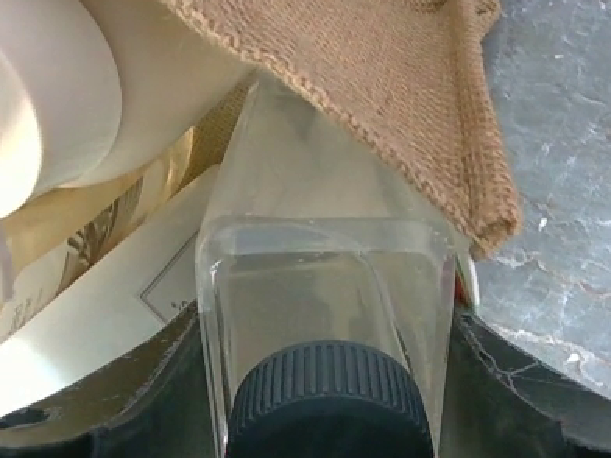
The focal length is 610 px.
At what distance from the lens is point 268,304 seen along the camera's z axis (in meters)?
0.11

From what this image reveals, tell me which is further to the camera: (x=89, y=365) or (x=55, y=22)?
(x=89, y=365)

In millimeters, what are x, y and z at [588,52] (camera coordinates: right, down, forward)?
(108, -68, 228)

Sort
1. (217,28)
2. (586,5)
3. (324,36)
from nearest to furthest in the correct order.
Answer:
(217,28) < (324,36) < (586,5)

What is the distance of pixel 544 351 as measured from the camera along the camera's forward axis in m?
0.30

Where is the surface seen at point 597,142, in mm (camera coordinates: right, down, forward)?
(120, -36, 244)

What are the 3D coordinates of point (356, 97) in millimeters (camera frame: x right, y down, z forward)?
(10, -26, 122)

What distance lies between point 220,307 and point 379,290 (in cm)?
2.9

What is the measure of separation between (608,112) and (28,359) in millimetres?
221

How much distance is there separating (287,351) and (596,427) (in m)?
0.05

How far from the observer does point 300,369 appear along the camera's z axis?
9.9 cm

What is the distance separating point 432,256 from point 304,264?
24 mm

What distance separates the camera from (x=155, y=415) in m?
0.08

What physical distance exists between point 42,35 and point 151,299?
0.07 m

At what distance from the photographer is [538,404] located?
78mm

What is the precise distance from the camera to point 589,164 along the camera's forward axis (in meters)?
0.25

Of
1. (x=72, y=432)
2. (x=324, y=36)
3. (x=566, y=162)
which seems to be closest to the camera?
(x=72, y=432)

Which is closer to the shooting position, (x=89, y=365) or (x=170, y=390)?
(x=170, y=390)

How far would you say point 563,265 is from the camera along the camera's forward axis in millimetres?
273

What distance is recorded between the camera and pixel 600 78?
0.760 ft

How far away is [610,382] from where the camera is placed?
29.9 centimetres

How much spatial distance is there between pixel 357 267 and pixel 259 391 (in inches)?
1.16

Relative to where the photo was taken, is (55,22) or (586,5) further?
(586,5)
